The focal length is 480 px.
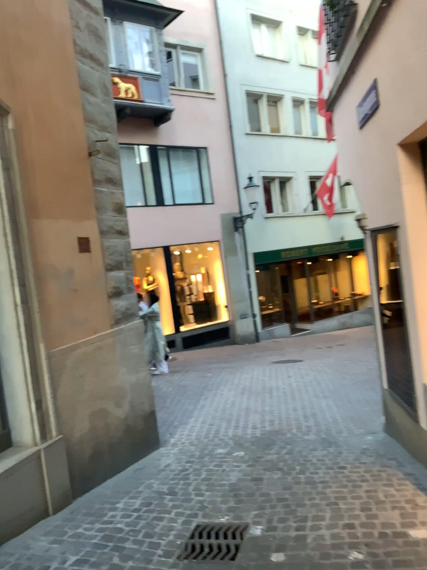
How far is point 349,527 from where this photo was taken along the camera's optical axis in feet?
9.52

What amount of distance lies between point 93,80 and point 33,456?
344 centimetres

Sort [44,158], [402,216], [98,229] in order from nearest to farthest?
[402,216]
[44,158]
[98,229]

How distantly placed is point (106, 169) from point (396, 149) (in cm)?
268

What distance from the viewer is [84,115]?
4441 millimetres

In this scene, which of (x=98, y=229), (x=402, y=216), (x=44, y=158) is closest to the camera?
(x=402, y=216)

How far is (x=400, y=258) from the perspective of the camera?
144 inches

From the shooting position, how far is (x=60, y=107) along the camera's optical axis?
4074mm

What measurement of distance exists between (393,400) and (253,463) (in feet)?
4.47

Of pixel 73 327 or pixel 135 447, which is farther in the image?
pixel 135 447

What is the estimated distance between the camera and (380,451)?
4.20m

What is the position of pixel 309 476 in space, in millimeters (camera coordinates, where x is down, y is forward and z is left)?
(1572, 3807, -769)

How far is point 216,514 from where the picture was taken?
10.9 ft

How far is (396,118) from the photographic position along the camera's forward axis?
10.9ft

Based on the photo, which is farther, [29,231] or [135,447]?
[135,447]

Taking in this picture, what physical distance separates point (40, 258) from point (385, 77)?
291cm

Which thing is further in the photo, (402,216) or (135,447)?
(135,447)

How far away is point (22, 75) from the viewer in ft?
12.0

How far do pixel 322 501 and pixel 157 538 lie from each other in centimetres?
115

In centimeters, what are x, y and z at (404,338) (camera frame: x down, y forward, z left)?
(47, 379, -152)

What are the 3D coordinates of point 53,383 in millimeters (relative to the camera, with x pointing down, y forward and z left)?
(799, 3674, 1222)

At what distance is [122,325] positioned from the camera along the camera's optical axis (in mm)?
4738

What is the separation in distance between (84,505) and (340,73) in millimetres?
4654
